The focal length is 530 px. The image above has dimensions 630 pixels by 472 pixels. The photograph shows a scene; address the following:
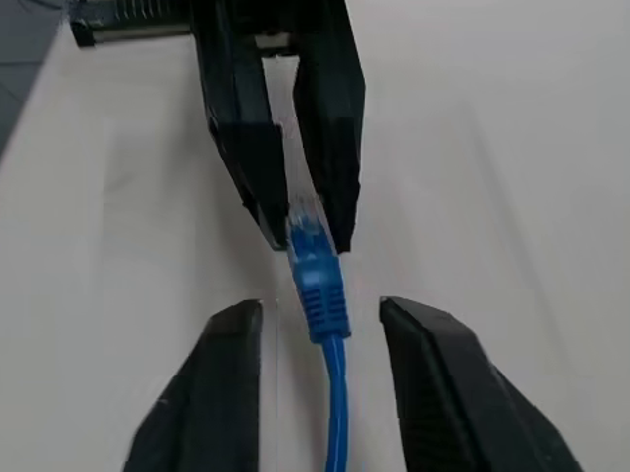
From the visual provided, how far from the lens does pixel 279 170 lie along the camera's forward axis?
0.139 metres

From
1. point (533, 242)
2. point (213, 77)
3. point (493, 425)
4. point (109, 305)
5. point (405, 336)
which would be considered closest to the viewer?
point (493, 425)

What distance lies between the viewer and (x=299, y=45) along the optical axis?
15.1 cm

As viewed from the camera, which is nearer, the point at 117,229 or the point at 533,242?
the point at 117,229

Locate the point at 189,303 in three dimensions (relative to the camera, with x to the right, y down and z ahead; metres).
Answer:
(-0.042, 0.022, 0.174)

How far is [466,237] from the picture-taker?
0.695ft

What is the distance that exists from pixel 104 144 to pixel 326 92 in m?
0.104

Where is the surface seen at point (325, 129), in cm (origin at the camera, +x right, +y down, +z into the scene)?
(0.2, -2.8, 14.3)

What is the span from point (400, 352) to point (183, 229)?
4.76 inches

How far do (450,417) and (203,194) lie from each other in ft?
0.496

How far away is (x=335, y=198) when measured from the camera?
149 millimetres

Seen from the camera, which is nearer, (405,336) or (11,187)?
(405,336)

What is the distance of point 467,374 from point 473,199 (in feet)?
0.539

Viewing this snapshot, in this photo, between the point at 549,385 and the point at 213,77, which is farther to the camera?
the point at 549,385

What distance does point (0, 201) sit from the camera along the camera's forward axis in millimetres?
184

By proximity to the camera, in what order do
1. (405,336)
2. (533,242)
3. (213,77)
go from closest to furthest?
(405,336) < (213,77) < (533,242)

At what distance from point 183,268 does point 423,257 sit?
8.6 centimetres

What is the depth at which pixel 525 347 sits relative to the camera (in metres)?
0.188

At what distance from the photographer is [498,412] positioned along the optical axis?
66mm

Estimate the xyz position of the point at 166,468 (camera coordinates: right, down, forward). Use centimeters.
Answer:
(-1.7, 2.7, 5.9)

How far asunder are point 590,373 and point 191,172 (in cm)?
16.1

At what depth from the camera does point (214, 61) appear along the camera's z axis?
5.52 inches

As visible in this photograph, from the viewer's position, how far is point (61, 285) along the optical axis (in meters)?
0.172
